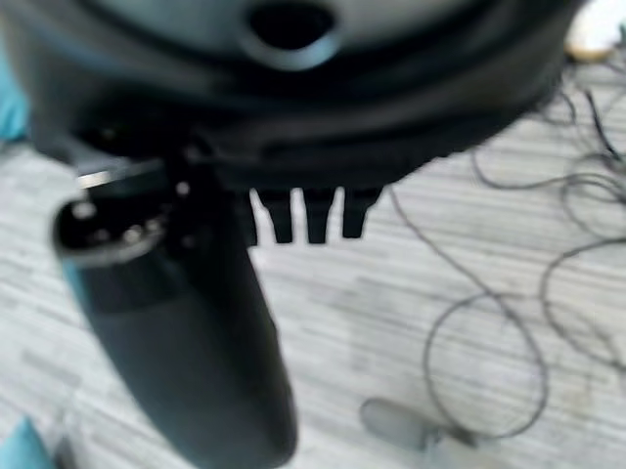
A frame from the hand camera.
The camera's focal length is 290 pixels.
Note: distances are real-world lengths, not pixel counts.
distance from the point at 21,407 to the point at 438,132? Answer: 48.4 inches
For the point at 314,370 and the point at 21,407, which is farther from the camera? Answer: The point at 21,407 is the more distant one.
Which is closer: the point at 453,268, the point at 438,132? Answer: The point at 438,132 is in front.
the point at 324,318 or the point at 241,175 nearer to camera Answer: It looks like the point at 241,175 is nearer.
